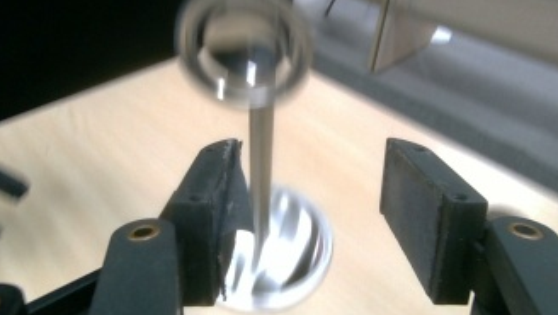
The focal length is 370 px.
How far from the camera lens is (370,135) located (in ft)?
1.635

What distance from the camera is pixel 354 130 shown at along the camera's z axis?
1.654 ft

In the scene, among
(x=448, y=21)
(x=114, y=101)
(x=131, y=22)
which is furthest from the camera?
(x=448, y=21)

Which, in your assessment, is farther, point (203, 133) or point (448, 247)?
point (203, 133)

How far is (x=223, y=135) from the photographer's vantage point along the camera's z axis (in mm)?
481

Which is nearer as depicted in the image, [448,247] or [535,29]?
[448,247]

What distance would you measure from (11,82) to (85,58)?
0.218m

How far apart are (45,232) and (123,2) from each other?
99.9 centimetres

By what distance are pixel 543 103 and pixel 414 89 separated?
68.1cm

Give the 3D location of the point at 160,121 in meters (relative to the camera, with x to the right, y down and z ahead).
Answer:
(-0.159, -0.048, 0.495)

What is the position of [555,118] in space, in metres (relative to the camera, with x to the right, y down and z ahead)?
(1.379, -0.195, 1.826)

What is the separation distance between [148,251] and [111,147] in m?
0.434

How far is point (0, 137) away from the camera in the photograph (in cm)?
45.6

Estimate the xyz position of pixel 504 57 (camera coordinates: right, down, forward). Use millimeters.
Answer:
(1409, -628, 2275)

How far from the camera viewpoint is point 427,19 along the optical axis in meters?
1.700

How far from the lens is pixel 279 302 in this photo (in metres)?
0.326

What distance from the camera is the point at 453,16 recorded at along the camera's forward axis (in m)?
1.610

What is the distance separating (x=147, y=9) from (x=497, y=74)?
1.930 m

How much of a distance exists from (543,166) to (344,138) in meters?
1.495

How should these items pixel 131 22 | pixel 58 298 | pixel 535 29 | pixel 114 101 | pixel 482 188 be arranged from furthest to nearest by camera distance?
pixel 535 29 → pixel 131 22 → pixel 114 101 → pixel 482 188 → pixel 58 298

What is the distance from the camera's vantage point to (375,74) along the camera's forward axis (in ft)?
6.612

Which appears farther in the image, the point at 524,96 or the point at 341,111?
the point at 524,96

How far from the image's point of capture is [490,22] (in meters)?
1.517
